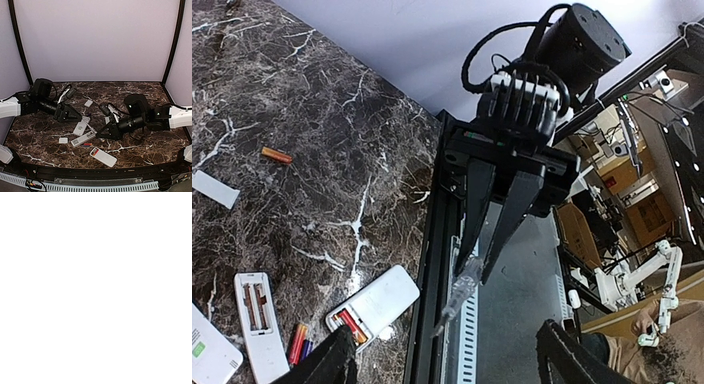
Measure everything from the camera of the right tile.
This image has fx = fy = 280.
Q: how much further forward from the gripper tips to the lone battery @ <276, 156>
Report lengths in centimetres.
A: 24.2 cm.
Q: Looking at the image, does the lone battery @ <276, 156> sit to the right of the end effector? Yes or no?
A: No.
